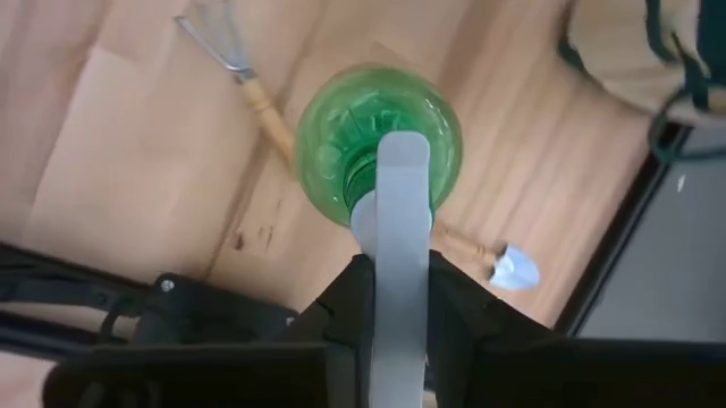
Question: Pixel (179, 297) is how far from the camera, in cm? Answer in JSON.
Answer: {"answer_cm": 29.3}

Question: I'm wondering how far pixel (23, 186) is from pixel (136, 263). Answer in cm. Answer in JSON.
Answer: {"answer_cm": 9.6}

Question: Pixel (179, 297) and pixel (355, 296): distance, in cm? Answer in JSON.
Answer: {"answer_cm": 26.6}

Question: Pixel (136, 263) is it farther from camera than pixel (355, 296)? Answer in JSON.
Answer: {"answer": true}

Question: distance from camera to pixel (59, 377), in cm? Answer in JSON.
Answer: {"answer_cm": 3.5}

Question: Please tell me the depth of pixel (498, 186) as seen from the camera. Answer in cm. Answer in JSON.
Answer: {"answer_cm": 37.6}

Question: Could you tell me how far apart pixel (498, 186) and pixel (59, 377) really are, in cm? Answer in JSON.
Answer: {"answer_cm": 38.4}

Question: Is the camera more than 24 cm away from pixel (525, 256)? Answer in JSON.
Answer: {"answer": true}

